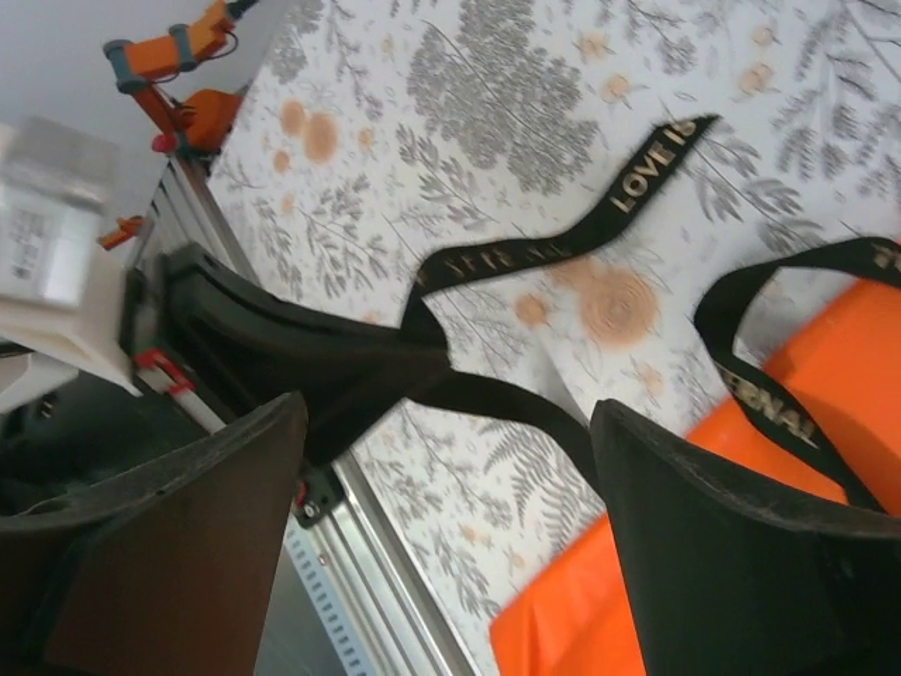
1. Along the line the hand is pointing, how far ahead of the fingertips does the black ribbon located at (783, 421) lie?
4.3 centimetres
2. What's the sideways correction so the jaws line up with the black ribbon located at (783, 421)?
14.3 centimetres right
